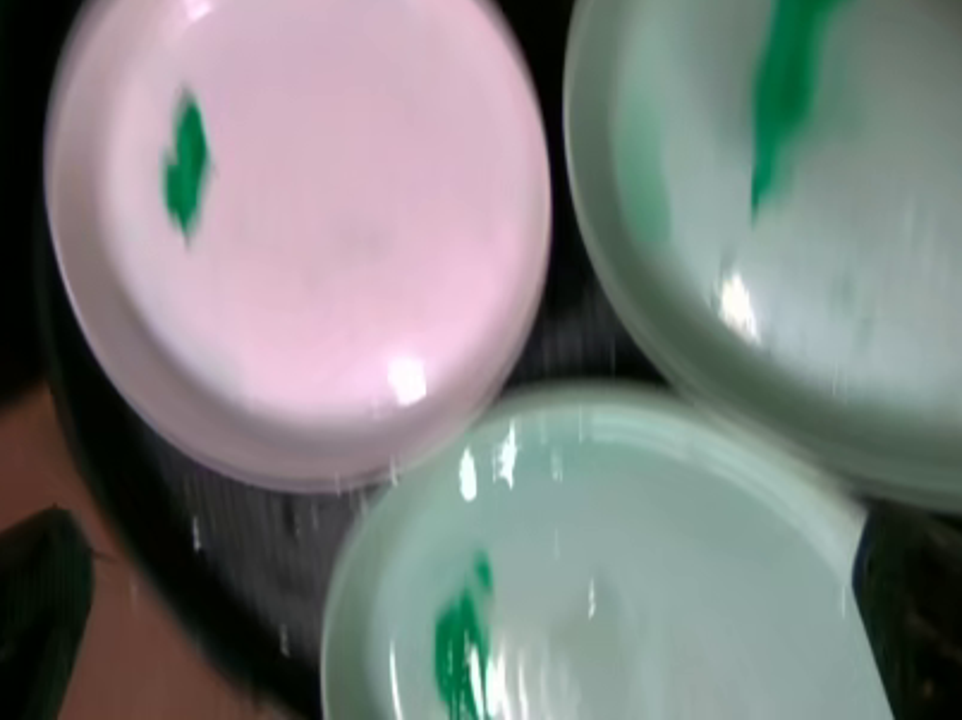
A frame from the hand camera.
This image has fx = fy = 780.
- fingertip approach distance the white plate @ 297,185: 18.2 cm
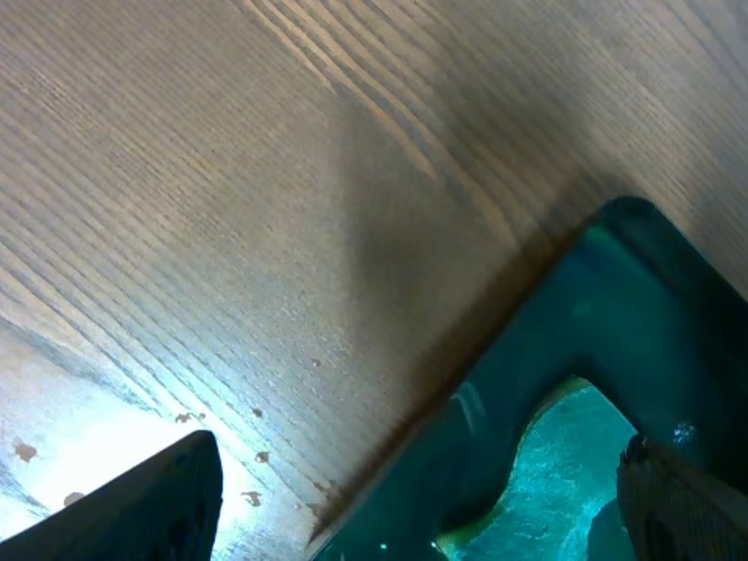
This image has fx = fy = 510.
- fingertip approach distance the green sponge: 10.2 cm
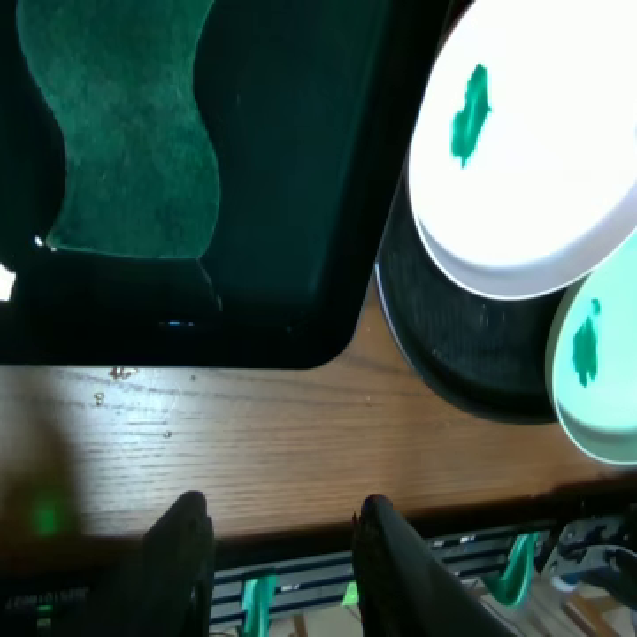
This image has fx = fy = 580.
- fingertip approach distance the green sponge @ 108,50: 16.2 cm
